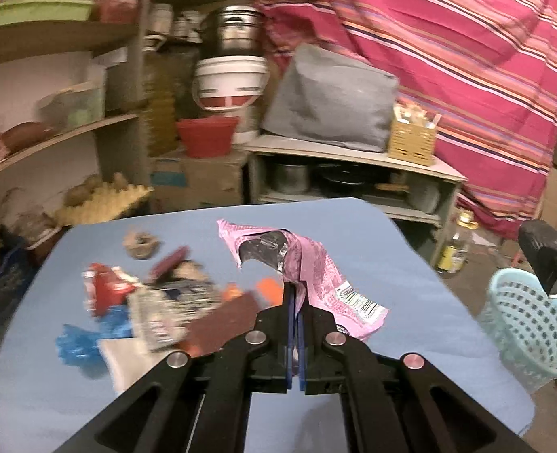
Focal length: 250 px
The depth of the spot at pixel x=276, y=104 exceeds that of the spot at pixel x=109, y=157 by 6.5 inches.
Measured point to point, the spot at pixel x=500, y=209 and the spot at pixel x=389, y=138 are 38.1 inches apart.
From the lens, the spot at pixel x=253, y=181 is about 34.2 inches away.
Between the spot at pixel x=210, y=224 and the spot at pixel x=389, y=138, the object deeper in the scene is the spot at pixel x=389, y=138.
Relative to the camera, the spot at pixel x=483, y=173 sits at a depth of 37.9 inches.
